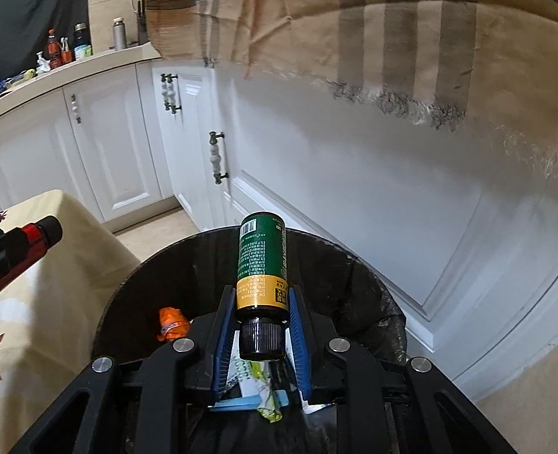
Say the depth of the point at (265, 320). [inches]
approximately 4.2 inches
Camera-to-point at (311, 388) range? [inches]
approximately 2.6 inches
How much distance separates the camera from the point at (452, 202)? [inches]
approximately 7.9 inches
How far away from the viewer does the point at (185, 447) sit? [inches]
approximately 1.8 inches
